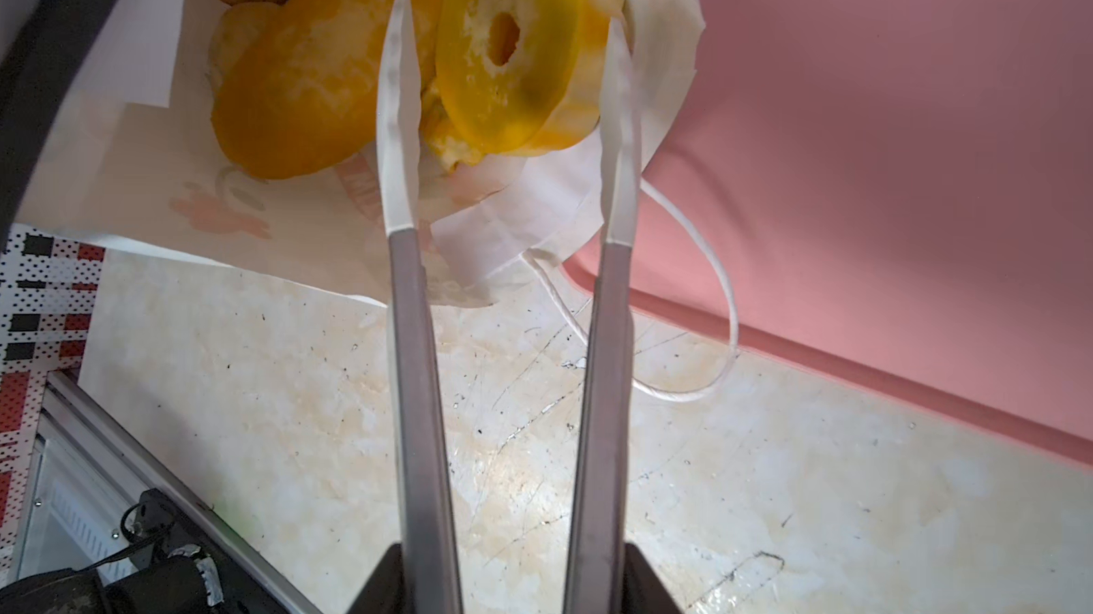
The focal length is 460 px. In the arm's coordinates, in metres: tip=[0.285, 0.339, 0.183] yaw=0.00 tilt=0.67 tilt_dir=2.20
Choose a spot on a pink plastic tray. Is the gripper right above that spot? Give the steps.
Pink plastic tray: at (902, 159)
Going straight down, the gripper lands at: (498, 574)
Error right in the picture ≈ 0.119 m
Error up in the picture ≈ 0.119 m
Picture right, in the arm's axes = (cos(yaw), sin(yaw)) = (cos(0.00), sin(0.00)) = (1.000, 0.000)
Picture up, in the arm's axes = (-sin(yaw), cos(yaw)) = (0.000, 1.000)
Move = error right × picture right + error up × picture up = 0.119 × (1.000, 0.000) + 0.119 × (0.000, 1.000) = (0.119, 0.119) m
Target = tip + move = (0.285, 0.339) + (0.119, 0.119) = (0.404, 0.458) m
Distance to move = √(0.119² + 0.119²) = 0.168 m
Lined up (within 0.02 m)? 0.168 ≥ 0.02, so no
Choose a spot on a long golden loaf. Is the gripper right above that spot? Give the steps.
Long golden loaf: at (309, 90)
Going straight down, the gripper lands at: (498, 574)
Error right in the picture ≈ -0.083 m
Error up in the picture ≈ 0.126 m
Picture right, in the arm's axes = (cos(yaw), sin(yaw)) = (cos(0.00), sin(0.00)) = (1.000, 0.000)
Picture up, in the arm's axes = (-sin(yaw), cos(yaw)) = (0.000, 1.000)
Move = error right × picture right + error up × picture up = -0.083 × (1.000, 0.000) + 0.126 × (0.000, 1.000) = (-0.083, 0.126) m
Target = tip + move = (0.285, 0.339) + (-0.083, 0.126) = (0.202, 0.465) m
Distance to move = √((-0.083)² + 0.126²) = 0.151 m
Lined up (within 0.02 m)? 0.151 ≥ 0.02, so no
